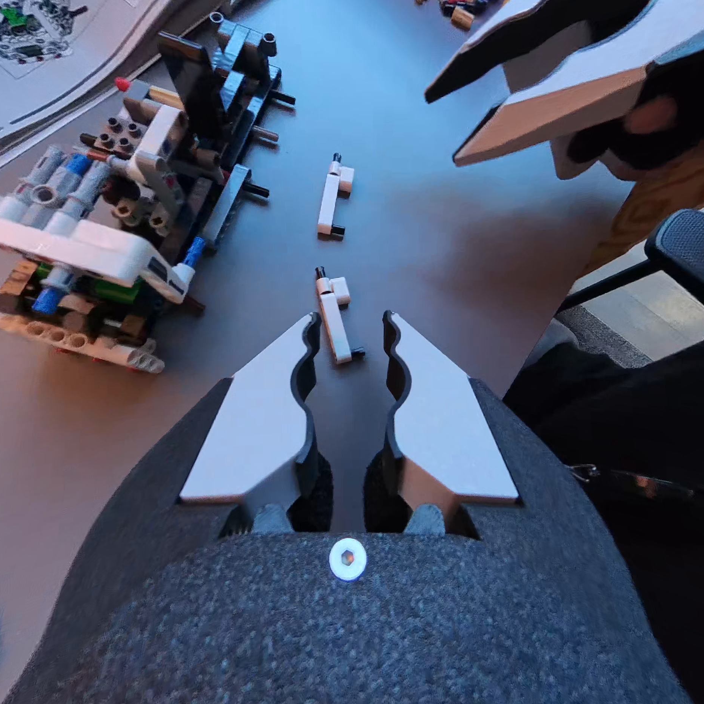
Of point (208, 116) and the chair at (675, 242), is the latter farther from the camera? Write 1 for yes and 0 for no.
1
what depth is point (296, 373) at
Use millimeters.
Depth: 97 mm.
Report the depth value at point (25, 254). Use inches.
I'd estimate 3.9 in.
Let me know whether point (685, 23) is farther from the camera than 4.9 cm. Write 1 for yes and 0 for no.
1
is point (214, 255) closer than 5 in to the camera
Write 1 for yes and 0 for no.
0
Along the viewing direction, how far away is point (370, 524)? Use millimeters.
Its depth is about 149 mm.
